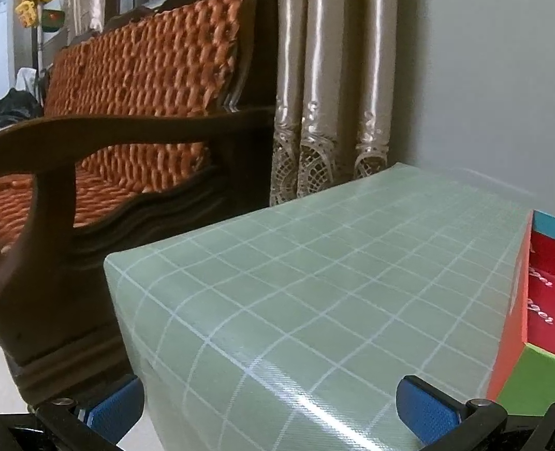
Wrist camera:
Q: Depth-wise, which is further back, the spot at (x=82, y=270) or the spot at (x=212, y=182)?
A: The spot at (x=212, y=182)
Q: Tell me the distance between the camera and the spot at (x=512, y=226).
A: 17.3 inches
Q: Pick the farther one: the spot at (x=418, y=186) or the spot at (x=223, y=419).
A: The spot at (x=418, y=186)
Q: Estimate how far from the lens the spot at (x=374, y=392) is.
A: 7.2 inches
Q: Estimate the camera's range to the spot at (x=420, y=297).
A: 10.7 inches
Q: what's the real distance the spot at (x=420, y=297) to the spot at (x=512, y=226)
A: 10.5 inches
